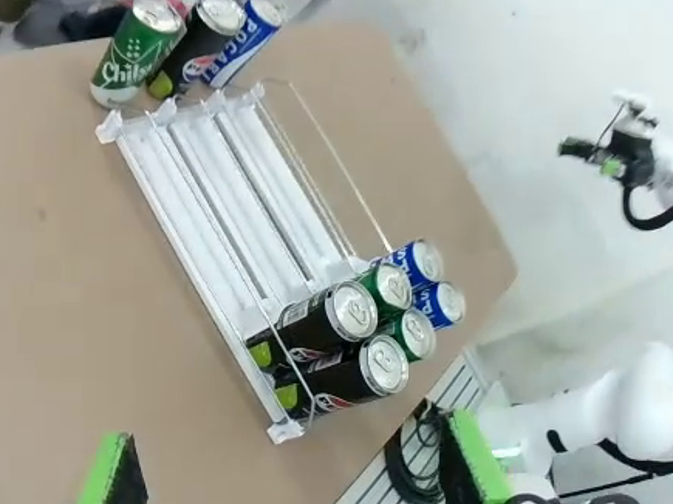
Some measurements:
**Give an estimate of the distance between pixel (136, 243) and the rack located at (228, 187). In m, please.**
0.142

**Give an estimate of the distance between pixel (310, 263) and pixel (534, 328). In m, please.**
1.611

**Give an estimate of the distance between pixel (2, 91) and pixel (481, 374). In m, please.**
0.996

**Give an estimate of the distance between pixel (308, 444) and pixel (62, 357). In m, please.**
0.279

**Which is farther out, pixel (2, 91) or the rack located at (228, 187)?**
rack located at (228, 187)

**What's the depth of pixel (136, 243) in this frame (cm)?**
53.0

